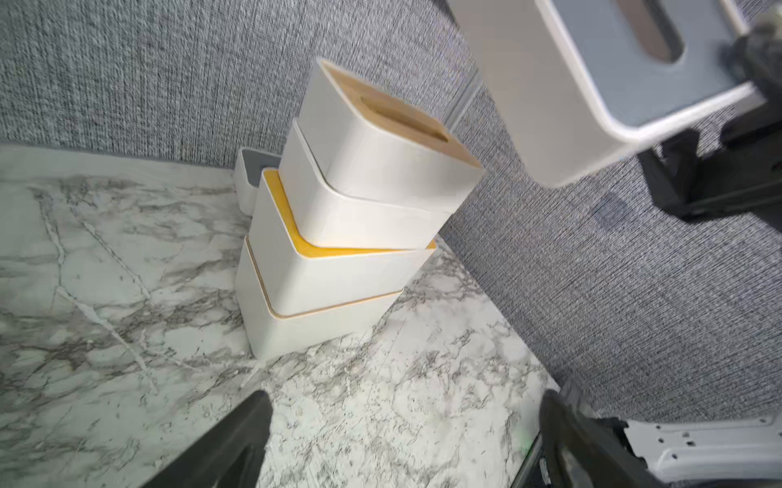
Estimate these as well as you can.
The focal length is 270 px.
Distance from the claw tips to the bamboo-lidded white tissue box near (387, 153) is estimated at 17 centimetres.
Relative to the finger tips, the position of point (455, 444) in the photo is lower.
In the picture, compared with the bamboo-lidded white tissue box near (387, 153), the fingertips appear lower.
